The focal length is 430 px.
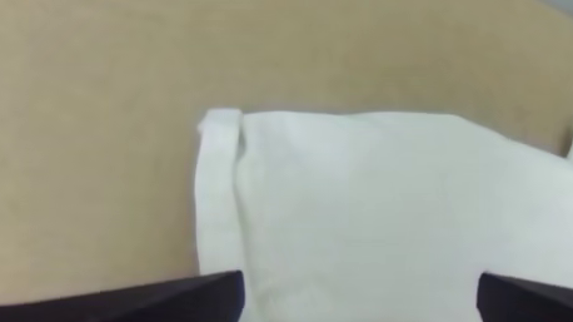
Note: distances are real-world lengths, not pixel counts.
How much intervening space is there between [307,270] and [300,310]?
2.0 centimetres

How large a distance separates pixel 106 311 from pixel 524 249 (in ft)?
0.721

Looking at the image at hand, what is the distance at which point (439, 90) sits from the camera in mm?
280

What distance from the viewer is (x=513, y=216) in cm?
21.6

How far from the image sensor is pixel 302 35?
0.863ft

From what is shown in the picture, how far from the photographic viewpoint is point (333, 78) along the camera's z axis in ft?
0.848

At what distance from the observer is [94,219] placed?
0.647ft

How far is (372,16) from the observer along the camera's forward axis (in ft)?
0.933

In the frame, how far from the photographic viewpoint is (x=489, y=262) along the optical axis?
0.699ft

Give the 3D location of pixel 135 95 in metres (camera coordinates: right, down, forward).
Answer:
(-0.082, -0.035, 0.223)

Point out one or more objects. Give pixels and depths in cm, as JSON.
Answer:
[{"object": "white cloth", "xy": [390, 242], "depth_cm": 22.1}]

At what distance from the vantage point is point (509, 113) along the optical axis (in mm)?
293

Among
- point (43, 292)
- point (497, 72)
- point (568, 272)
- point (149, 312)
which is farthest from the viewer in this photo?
point (497, 72)

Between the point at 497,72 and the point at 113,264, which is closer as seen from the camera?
the point at 113,264

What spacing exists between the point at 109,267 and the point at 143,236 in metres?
0.023

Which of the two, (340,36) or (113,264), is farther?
(340,36)

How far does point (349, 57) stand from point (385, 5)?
61 mm

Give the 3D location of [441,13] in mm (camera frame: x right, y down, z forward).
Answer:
(117, -116, 306)
